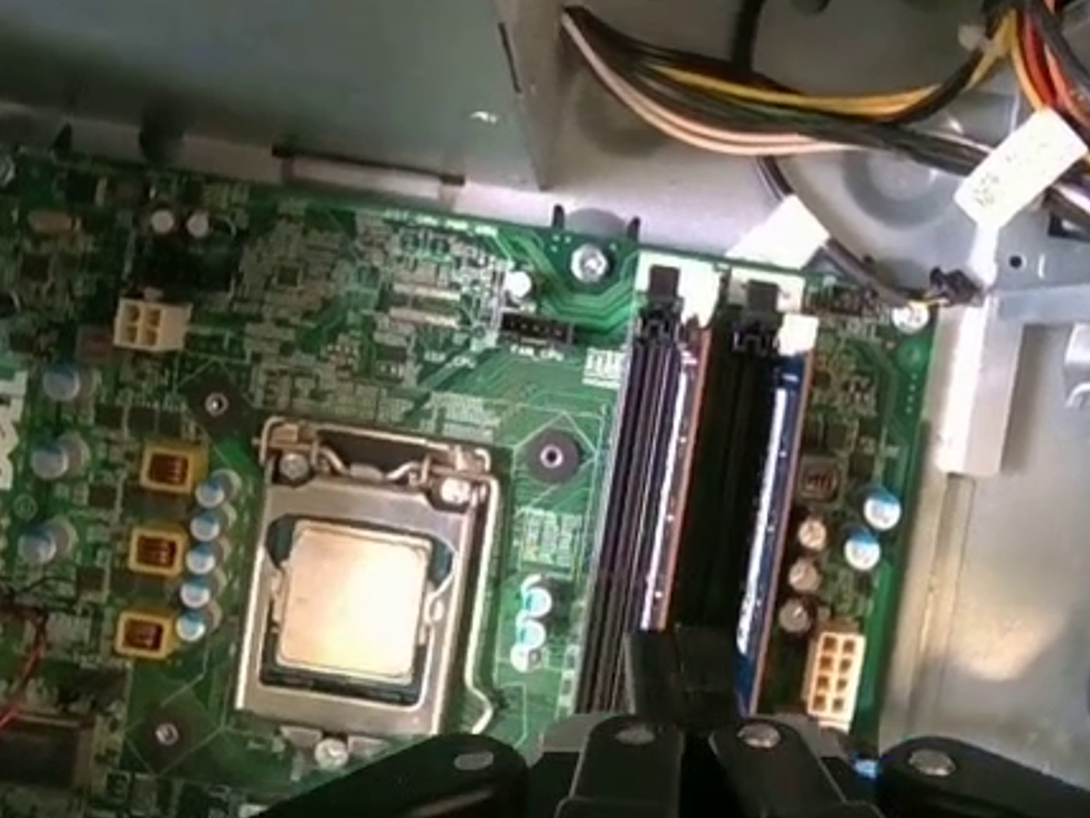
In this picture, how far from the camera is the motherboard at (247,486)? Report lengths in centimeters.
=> 22.0 centimeters
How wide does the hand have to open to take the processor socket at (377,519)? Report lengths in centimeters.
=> 4.7 centimeters
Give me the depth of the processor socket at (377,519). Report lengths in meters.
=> 0.218 meters
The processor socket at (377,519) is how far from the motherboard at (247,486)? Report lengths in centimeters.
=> 3.0 centimeters
